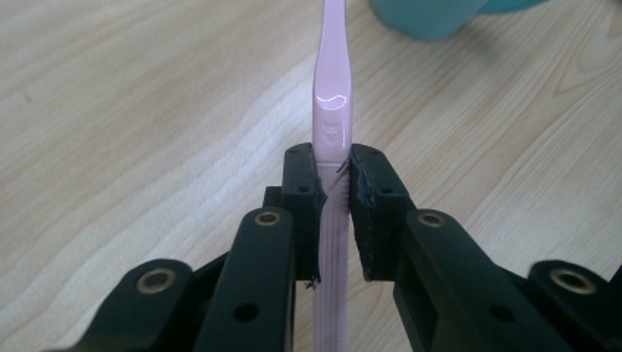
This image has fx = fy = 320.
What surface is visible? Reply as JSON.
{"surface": "light wood-grain tabletop"}
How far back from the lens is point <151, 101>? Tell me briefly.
Approximately 0.183 m.
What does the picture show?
A black two-fingered gripper holds a slim pink object that looks like a toothbrush above a light wood-grain surface, with a teal object partly in view at the top.
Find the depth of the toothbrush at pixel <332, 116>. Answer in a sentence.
That's 0.091 m.
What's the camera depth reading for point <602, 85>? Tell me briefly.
Depth: 0.227 m.
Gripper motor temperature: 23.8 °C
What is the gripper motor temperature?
The gripper motor temperature is 23.8 °C.
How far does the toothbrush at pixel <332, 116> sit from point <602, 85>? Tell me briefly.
Close to 0.249 m.
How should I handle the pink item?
Grip it gently but firmly by its ribbed handle, so it doesn't slip or bend.
